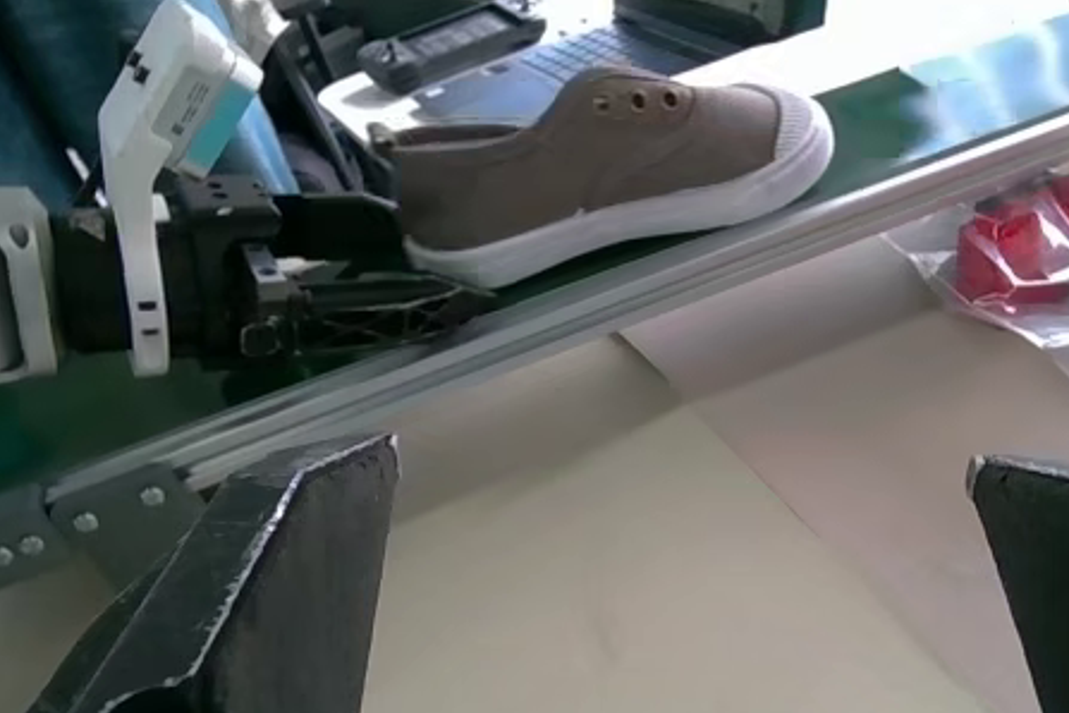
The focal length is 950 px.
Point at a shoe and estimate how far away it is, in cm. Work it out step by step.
Pixel: (634, 156)
Edges: (403, 217), (819, 106)
Apparent span = sqrt((819 - 403)^2 + (217 - 106)^2) = 431 px
Real span: about 15.9 cm
Distance from the camera = focal length * real span / apparent span = 950 * 15.9 / 431 = 35.0 cm
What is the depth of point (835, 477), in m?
0.342
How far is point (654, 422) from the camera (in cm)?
38.1
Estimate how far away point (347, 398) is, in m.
0.324
